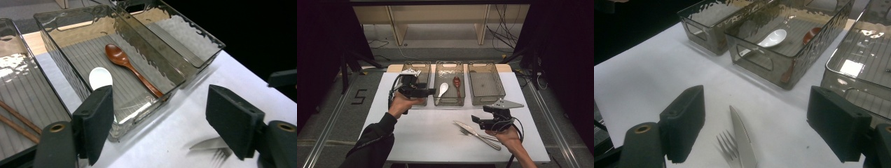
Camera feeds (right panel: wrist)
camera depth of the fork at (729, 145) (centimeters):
22.3
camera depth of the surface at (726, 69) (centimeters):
33.7
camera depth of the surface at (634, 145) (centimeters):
5.3
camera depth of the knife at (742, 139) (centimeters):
21.1
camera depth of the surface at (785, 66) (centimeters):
23.2
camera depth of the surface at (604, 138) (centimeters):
40.8
